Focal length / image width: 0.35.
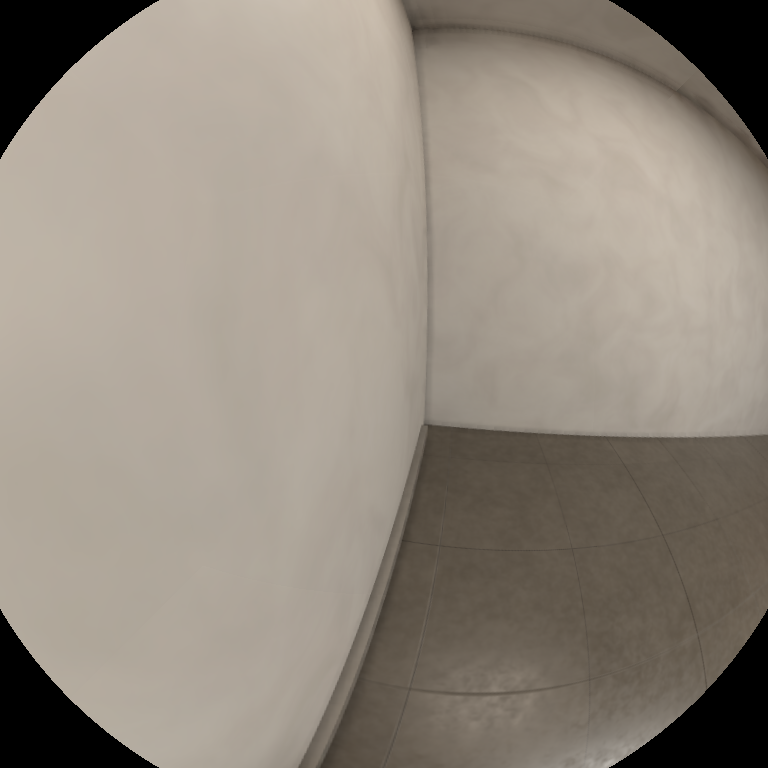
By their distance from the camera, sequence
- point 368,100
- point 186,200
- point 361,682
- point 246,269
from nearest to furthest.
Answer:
point 186,200 → point 246,269 → point 368,100 → point 361,682

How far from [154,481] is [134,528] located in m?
0.034

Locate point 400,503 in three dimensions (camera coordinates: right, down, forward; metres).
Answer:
(0.071, 0.517, 1.081)

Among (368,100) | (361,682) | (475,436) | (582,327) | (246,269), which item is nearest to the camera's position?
(246,269)

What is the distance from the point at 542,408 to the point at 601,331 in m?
0.642

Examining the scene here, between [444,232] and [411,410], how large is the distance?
0.995 meters

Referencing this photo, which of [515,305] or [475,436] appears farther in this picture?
[475,436]

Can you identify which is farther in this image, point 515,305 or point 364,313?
point 515,305

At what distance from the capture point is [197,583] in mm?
129

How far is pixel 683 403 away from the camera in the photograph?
1161mm

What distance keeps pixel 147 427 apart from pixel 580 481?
1694mm

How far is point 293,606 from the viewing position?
0.259 meters

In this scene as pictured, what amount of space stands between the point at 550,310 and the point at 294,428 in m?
1.558

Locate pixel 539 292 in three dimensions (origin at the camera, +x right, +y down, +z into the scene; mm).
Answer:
(887, -522, 1292)

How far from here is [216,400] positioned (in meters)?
0.169

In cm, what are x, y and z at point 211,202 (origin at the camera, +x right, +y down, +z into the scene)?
(-12.0, -12.7, 12.9)

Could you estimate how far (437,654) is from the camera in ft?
1.707

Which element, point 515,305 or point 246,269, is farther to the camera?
point 515,305

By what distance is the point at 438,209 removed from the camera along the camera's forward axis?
1259 millimetres

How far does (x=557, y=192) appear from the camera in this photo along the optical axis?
1016 mm

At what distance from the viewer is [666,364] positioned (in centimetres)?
114.0

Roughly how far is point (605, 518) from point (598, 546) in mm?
195

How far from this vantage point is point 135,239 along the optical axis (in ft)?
0.280
